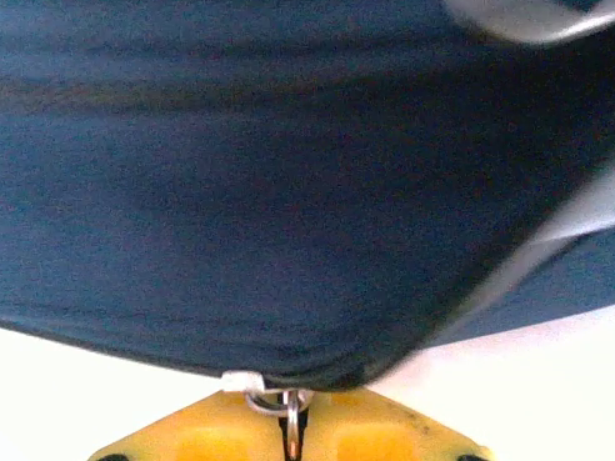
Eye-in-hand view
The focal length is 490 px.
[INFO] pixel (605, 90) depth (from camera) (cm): 10.9
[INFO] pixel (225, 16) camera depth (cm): 11.4
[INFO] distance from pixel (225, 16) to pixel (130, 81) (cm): 2.8
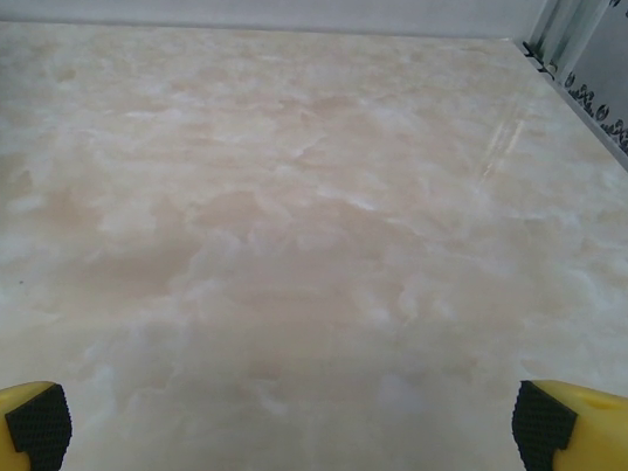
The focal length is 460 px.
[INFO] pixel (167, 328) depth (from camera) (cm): 19.1
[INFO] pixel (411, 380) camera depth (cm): 18.8
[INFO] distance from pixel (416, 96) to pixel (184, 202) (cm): 19.6
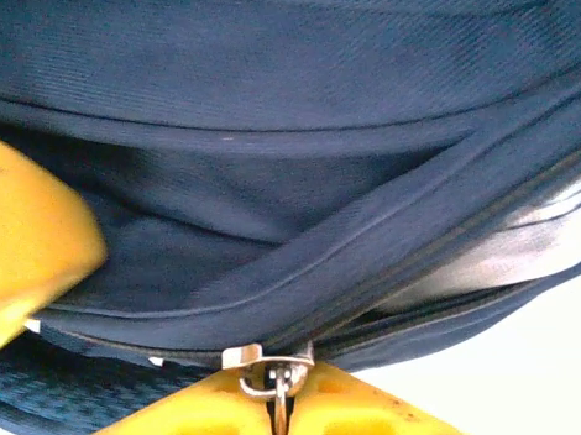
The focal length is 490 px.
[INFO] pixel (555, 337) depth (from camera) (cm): 15.6
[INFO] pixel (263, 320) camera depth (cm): 8.9
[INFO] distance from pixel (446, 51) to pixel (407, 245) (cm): 3.3
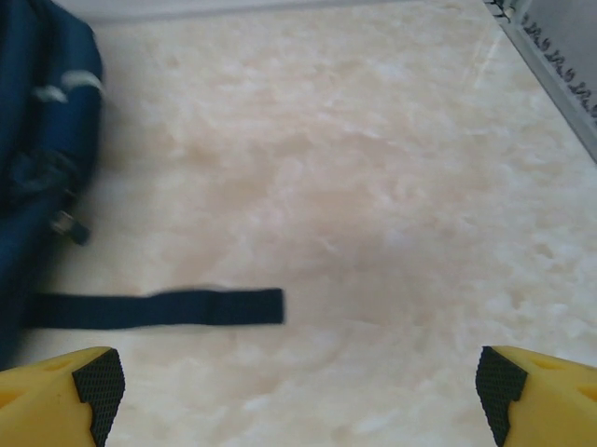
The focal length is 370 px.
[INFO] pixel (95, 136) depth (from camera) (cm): 27.5
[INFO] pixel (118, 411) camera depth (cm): 22.1
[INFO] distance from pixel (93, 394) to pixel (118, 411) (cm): 16.8
